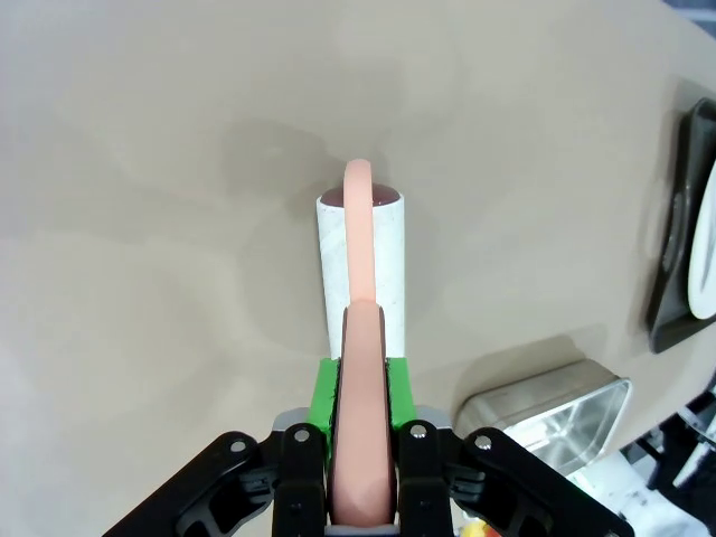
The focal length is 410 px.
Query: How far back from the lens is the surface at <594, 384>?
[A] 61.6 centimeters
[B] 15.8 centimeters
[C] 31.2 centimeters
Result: C
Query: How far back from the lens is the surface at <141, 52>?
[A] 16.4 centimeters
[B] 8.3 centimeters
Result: A
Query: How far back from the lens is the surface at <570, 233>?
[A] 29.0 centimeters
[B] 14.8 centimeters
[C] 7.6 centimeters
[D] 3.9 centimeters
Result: A
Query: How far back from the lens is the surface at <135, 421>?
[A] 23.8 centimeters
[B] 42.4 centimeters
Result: A
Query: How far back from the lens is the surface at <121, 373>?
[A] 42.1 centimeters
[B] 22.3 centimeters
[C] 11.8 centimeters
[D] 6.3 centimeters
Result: B
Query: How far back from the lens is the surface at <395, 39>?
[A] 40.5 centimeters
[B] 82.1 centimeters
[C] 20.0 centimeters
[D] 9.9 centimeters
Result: C
